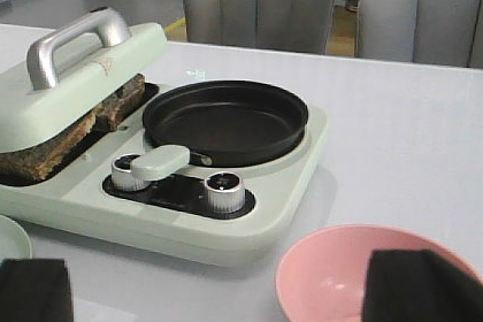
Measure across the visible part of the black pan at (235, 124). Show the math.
Physical size ≈ 15.6 cm
Edges: (143, 123), (305, 123)
Size in pixels = 305 - 143 = 162 px
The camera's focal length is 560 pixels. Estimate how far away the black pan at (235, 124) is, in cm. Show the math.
Distance from the camera = focal length × physical size / size in pixels = 560 × 15.6 / 162 = 53.9 cm
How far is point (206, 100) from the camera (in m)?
0.621
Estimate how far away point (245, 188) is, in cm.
46.8
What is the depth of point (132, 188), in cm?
46.5
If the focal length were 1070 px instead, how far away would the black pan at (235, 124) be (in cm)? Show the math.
Distance from the camera = focal length × physical size / size in pixels = 1070 × 15.6 / 162 = 103.0 cm
